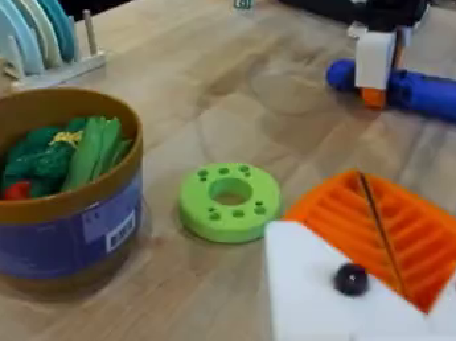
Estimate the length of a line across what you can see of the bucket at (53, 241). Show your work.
True span ≈ 15.5 cm
Edges: (34, 90), (34, 291)
Span in the image = 291 - 90 = 201 px
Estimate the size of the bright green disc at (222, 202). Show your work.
True span ≈ 8.5 cm
Edges: (179, 202), (280, 202)
Span in the image = 280 - 179 = 101 px
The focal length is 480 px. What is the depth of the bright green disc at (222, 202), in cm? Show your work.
Distance = focal length × true span / span in the image = 480 × 8.5 / 101 = 40.4 cm
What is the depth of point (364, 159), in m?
0.50
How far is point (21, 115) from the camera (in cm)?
38.0
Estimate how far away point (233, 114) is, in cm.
55.5
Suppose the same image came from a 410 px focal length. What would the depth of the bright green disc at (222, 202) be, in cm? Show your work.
Distance = focal length × true span / span in the image = 410 × 8.5 / 101 = 34.5 cm
